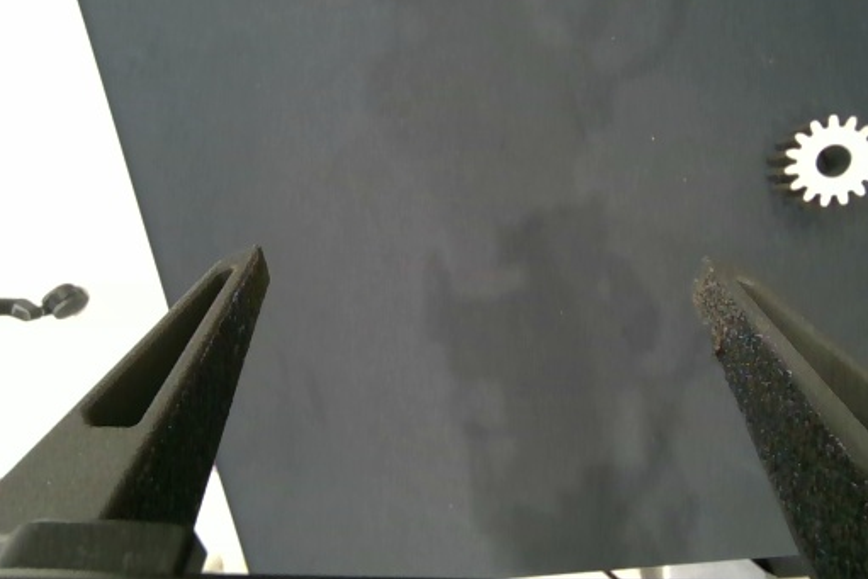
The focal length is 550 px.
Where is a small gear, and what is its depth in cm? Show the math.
Position in the image: (833, 157)
Edge pixels: (834, 116), (834, 197)
Size in the image = 197 − 116 = 81 px
Physical size ≈ 3.8 cm
Depth = focal length × physical size ÷ size in the image = 550 × 3.8 ÷ 81 = 25.8 cm
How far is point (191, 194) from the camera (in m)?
0.36
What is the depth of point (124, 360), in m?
0.09
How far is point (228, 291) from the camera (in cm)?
10.5
